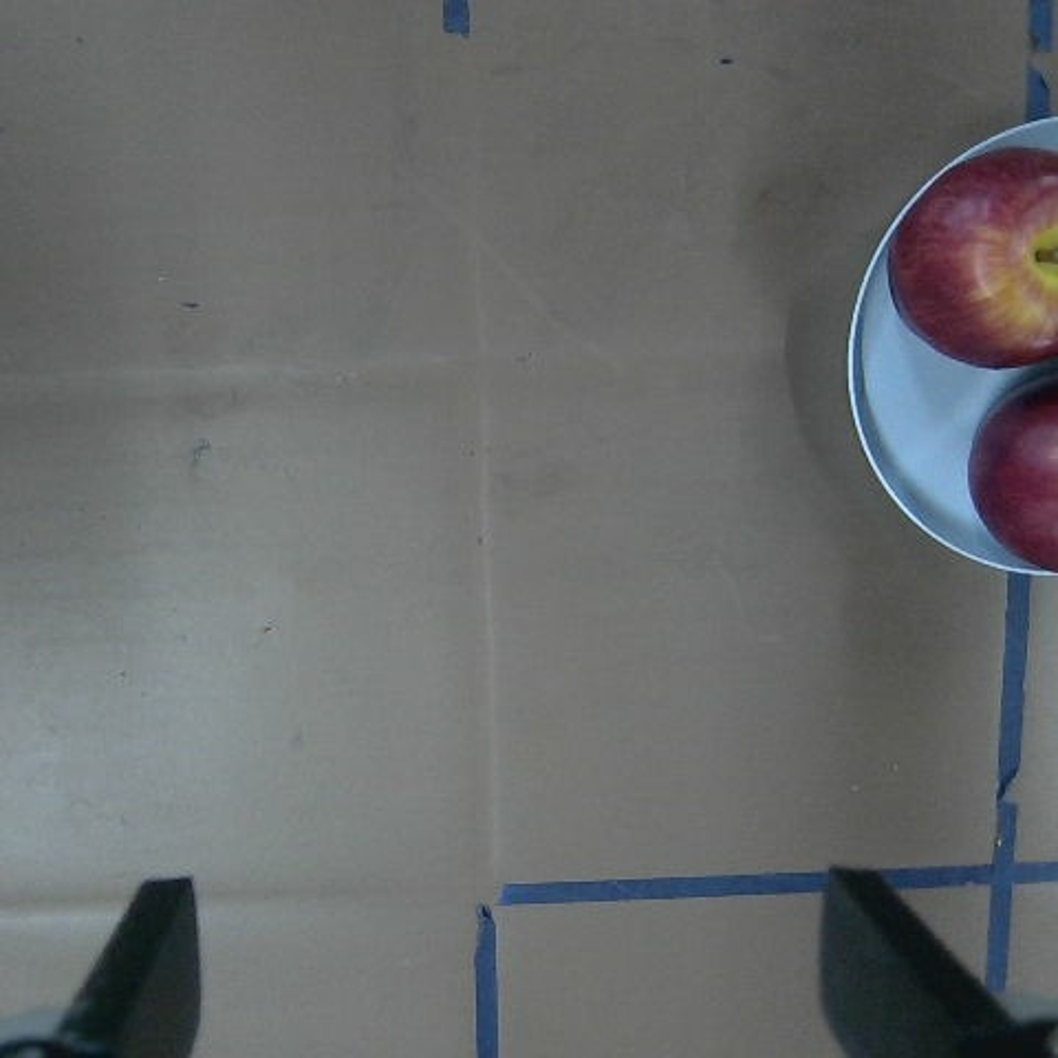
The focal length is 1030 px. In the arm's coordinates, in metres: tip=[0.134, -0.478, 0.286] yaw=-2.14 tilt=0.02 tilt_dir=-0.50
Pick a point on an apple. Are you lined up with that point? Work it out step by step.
Apple: pixel (1008, 254)
Where the gripper would land: (458, 605)
Gap right in the image ≈ 0.190 m
Gap up in the image ≈ 0.131 m
Image right, in the arm's axes = (cos(yaw), sin(yaw)) = (cos(-2.14), sin(-2.14)) = (-0.539, -0.842)
Image up, in the arm's axes = (-sin(yaw), cos(yaw)) = (0.842, -0.539)
Move = gap right × image right + gap up × image up = 0.190 × (-0.539, -0.842) + 0.131 × (0.842, -0.539) = (0.008, -0.231) m
Goal = tip + move = (0.134, -0.478) + (0.008, -0.231) = (0.142, -0.709) m
Distance to move = √(0.008² + (-0.231)²) = 0.231 m
Lined up (within 0.02 m)? 0.231 ≥ 0.02, so no
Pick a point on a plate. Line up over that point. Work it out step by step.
Plate: pixel (920, 402)
Where the gripper would land: (458, 605)
Gap right in the image ≈ 0.193 m
Gap up in the image ≈ 0.082 m
Image right, in the arm's axes = (cos(yaw), sin(yaw)) = (cos(-2.14), sin(-2.14)) = (-0.539, -0.842)
Image up, in the arm's axes = (-sin(yaw), cos(yaw)) = (0.842, -0.539)
Move = gap right × image right + gap up × image up = 0.193 × (-0.539, -0.842) + 0.082 × (0.842, -0.539) = (-0.035, -0.207) m
Goal = tip + move = (0.134, -0.478) + (-0.035, -0.207) = (0.099, -0.685) m
Distance to move = √((-0.035)² + (-0.207)²) = 0.210 m
Lined up to begin with (within 0.02 m)? 0.210 ≥ 0.02, so no
